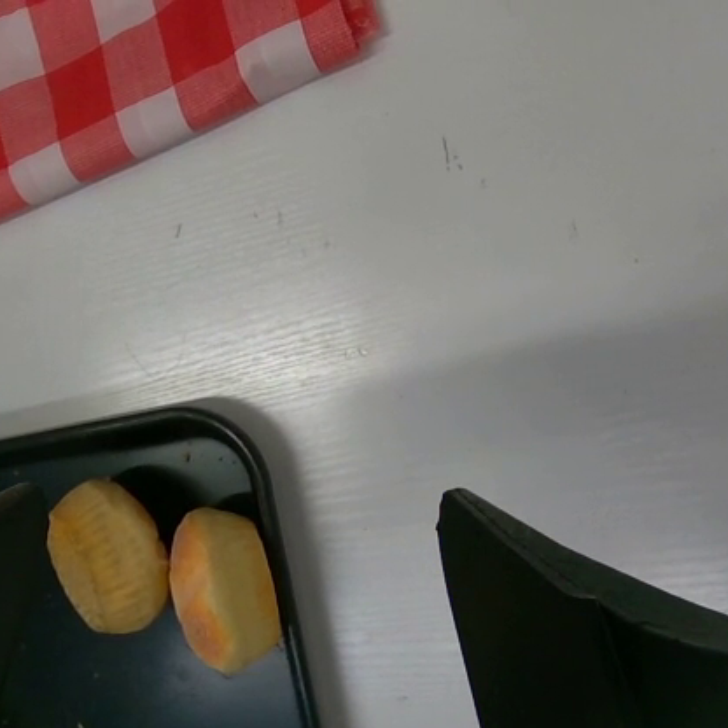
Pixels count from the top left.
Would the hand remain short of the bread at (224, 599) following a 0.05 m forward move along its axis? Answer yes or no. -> No
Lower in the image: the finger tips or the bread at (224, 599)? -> The bread at (224, 599)
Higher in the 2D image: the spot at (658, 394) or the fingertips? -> The spot at (658, 394)
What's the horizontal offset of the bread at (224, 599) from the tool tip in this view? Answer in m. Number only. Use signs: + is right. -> -0.010
